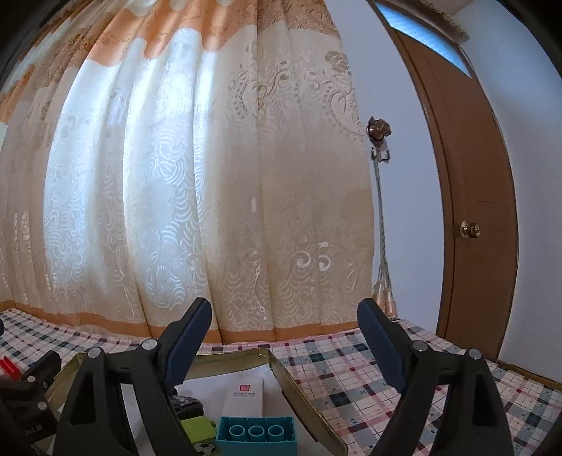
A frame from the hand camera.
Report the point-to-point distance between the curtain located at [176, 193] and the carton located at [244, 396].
About 0.313 meters
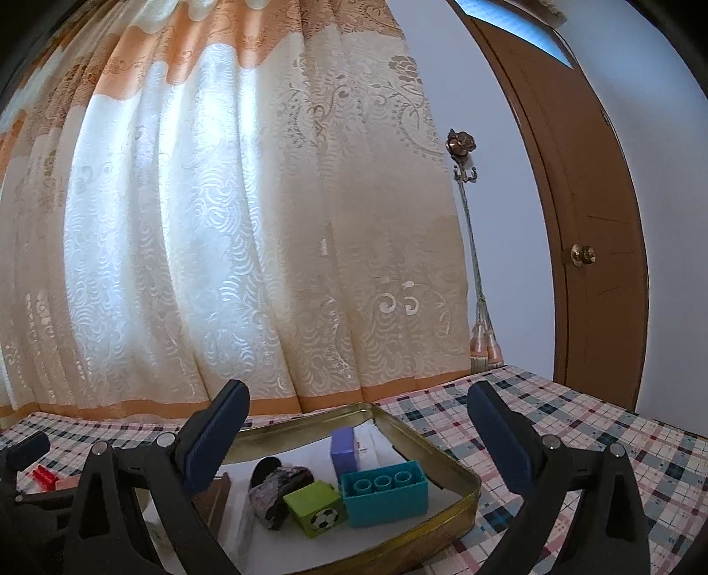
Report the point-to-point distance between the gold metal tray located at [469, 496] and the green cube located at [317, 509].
About 0.111 meters
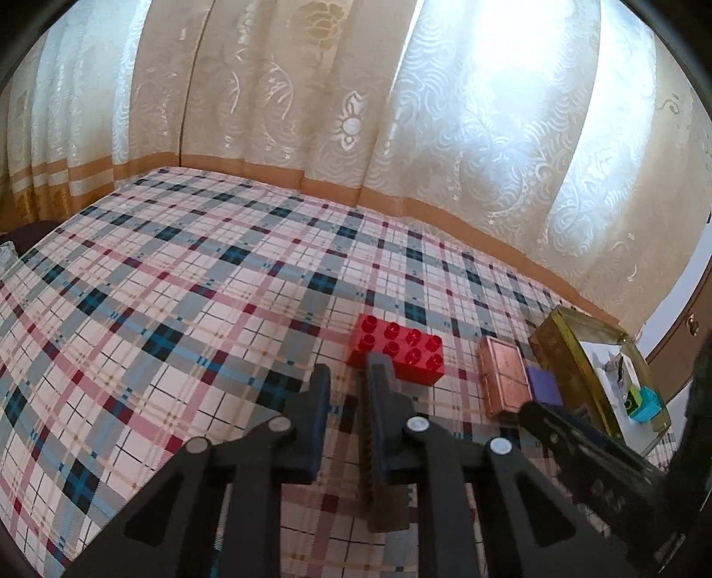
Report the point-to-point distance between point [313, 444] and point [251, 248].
About 0.210 meters
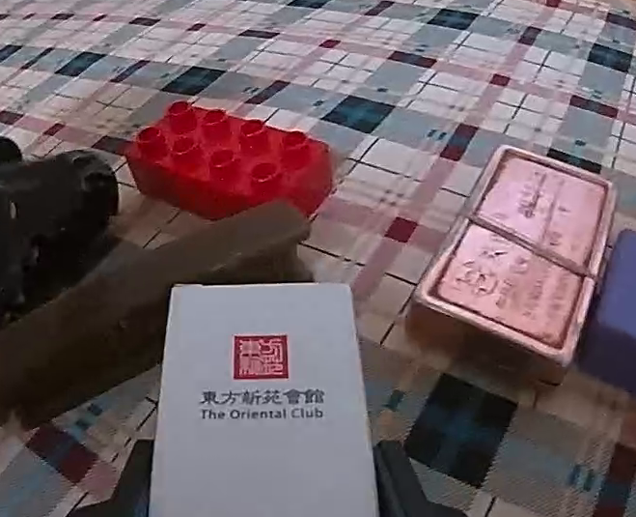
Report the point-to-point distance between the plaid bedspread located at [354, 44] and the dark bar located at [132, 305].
About 0.190 meters
